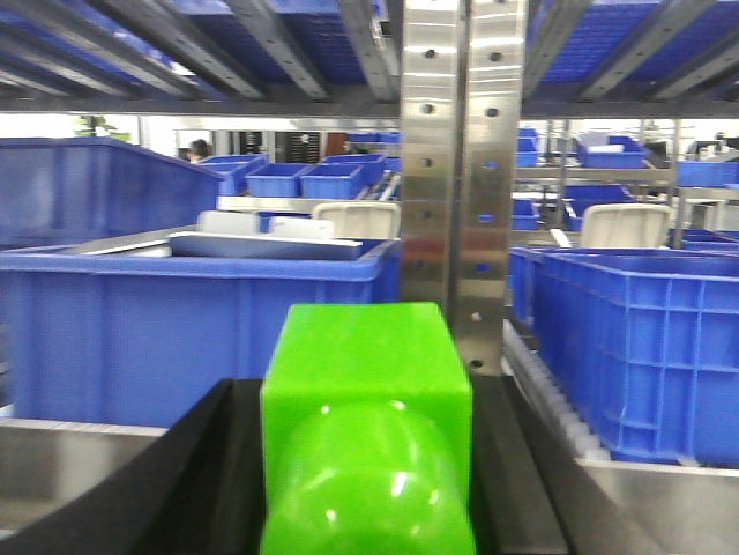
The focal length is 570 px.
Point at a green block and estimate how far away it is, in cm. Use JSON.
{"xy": [367, 434], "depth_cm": 7.9}
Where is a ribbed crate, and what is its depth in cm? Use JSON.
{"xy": [647, 348], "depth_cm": 48.1}
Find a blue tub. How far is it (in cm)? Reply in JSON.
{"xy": [174, 335], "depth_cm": 48.5}
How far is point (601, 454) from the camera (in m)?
0.51
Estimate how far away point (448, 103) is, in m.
0.53
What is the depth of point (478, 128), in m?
0.53
